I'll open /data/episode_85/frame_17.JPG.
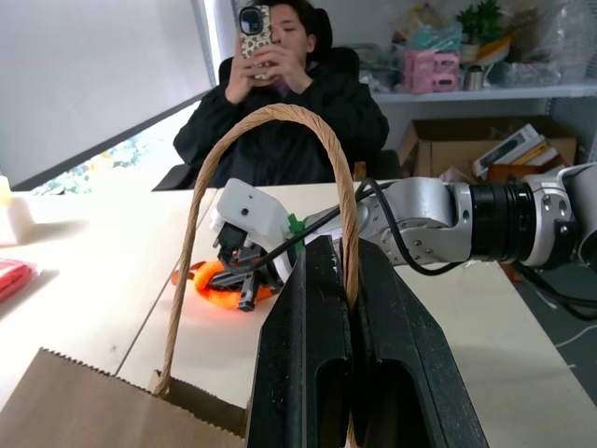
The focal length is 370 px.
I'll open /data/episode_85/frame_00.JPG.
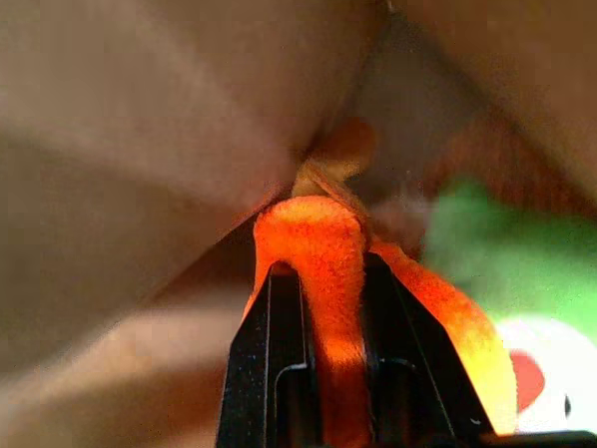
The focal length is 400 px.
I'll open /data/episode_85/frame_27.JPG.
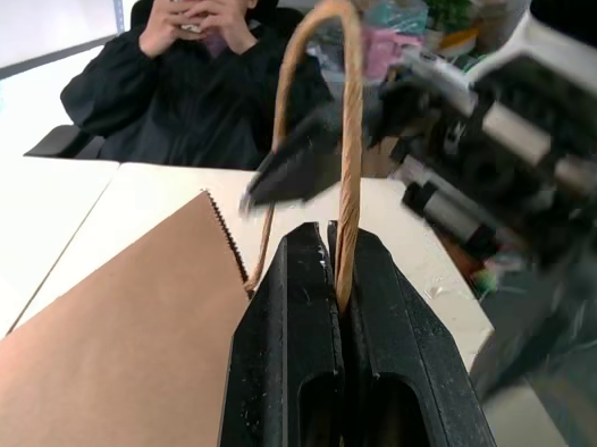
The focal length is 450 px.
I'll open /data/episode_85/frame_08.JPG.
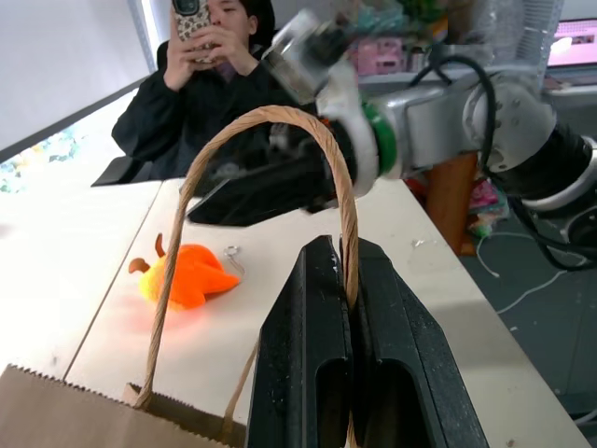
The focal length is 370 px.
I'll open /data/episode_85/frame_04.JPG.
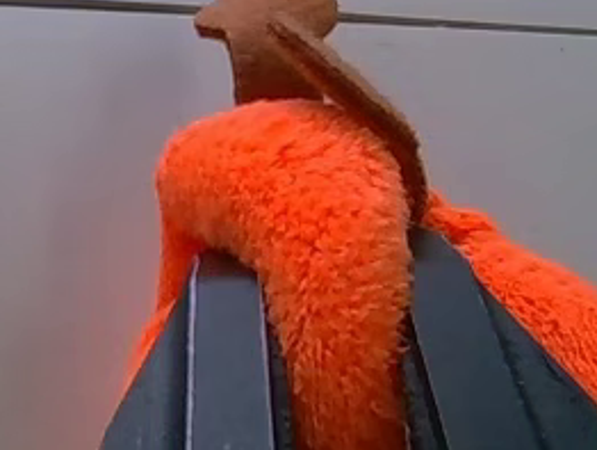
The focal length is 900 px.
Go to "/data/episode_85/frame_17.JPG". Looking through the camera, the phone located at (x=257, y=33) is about 85.8 cm away.
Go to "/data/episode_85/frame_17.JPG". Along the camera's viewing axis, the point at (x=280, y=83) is 105.0 cm out.
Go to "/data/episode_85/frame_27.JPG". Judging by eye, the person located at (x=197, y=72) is 96.3 cm from the camera.
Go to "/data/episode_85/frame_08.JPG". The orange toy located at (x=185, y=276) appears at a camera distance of 36.3 cm.
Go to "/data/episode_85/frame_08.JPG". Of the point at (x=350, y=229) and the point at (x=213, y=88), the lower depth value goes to the point at (x=350, y=229).
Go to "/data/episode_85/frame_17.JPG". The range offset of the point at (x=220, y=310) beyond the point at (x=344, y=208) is 32.8 cm.
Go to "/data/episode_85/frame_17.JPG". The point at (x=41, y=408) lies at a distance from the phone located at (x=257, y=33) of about 89.0 cm.
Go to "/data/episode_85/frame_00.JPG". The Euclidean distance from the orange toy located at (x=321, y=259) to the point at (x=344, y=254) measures 0.5 cm.
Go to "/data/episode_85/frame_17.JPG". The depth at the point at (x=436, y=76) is 137.2 cm.
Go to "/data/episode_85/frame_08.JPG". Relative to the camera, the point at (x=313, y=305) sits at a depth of 6.6 cm.
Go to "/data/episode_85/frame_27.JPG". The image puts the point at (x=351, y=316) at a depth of 6.8 cm.
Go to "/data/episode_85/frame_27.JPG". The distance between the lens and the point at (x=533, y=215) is 13.4 cm.
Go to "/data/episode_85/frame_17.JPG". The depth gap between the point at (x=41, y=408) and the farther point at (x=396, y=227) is 12.4 cm.
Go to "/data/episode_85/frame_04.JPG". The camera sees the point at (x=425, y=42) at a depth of 17.5 cm.
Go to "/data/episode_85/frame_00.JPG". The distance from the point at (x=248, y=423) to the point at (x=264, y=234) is 4.7 cm.
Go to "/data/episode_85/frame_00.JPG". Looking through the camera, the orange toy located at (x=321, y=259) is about 8.9 cm away.
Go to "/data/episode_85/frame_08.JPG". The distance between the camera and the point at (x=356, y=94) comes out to 24.7 cm.
